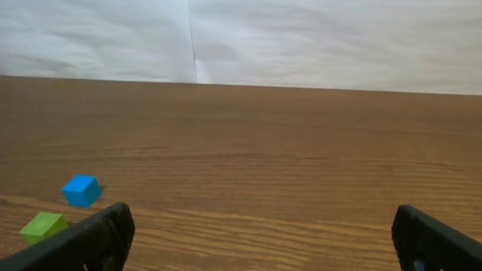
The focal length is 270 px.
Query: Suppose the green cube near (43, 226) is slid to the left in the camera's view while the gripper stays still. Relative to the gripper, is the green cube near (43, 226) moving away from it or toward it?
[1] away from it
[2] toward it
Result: [1]
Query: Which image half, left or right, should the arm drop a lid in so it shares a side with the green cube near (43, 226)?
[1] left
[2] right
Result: [1]
